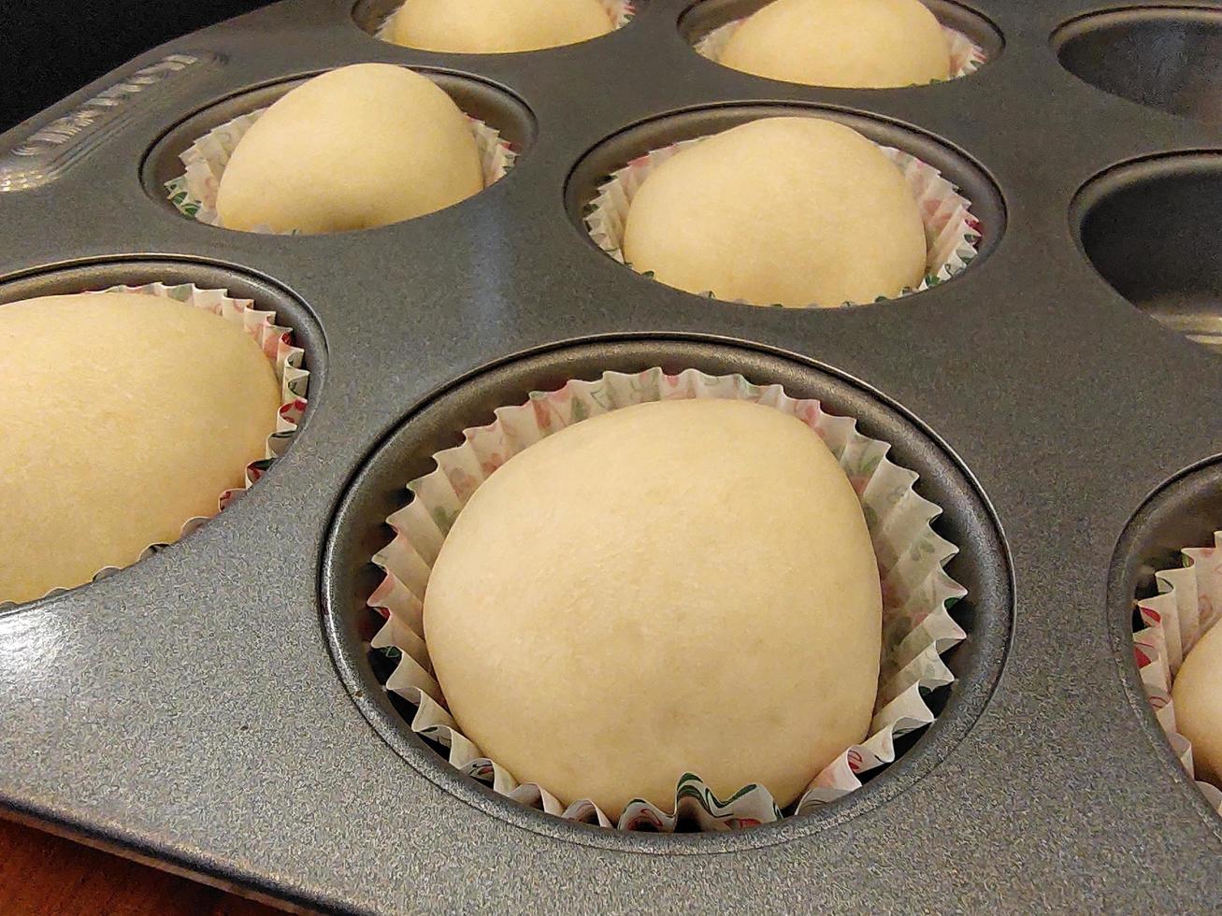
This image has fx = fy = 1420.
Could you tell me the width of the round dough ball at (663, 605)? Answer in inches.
1.8 inches
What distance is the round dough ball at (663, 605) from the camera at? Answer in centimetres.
14.1 centimetres
